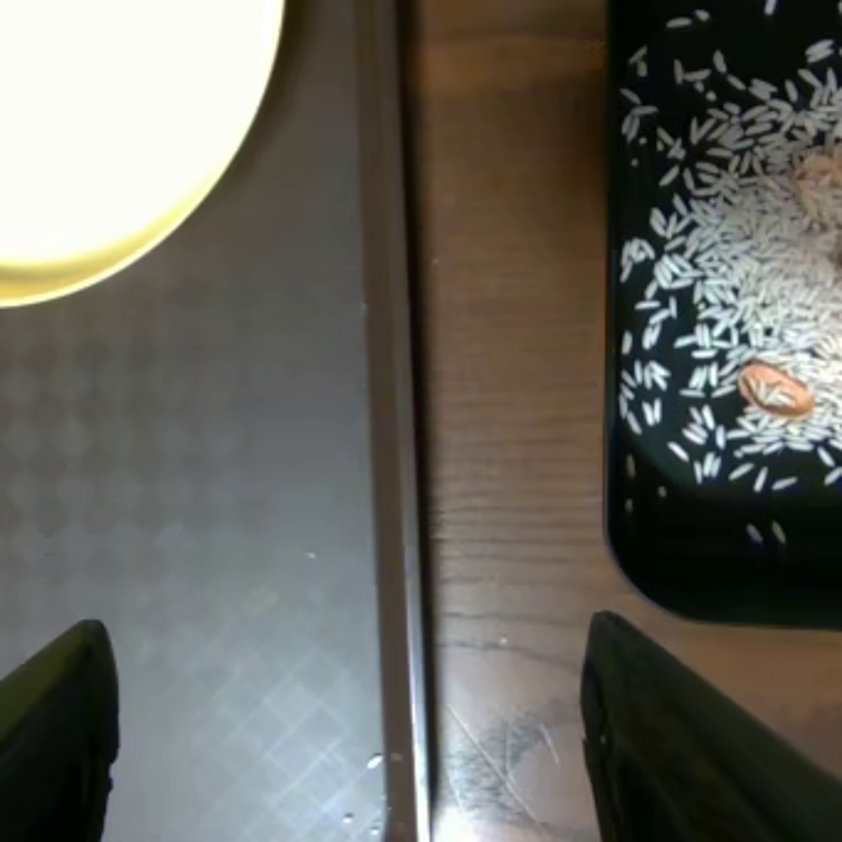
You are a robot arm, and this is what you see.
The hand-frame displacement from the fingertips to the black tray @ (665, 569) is 94 millimeters right, 68 millimeters down and 115 millimeters forward.
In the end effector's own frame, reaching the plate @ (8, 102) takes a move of 107 millimeters left, 50 millimeters up and 203 millimeters forward.
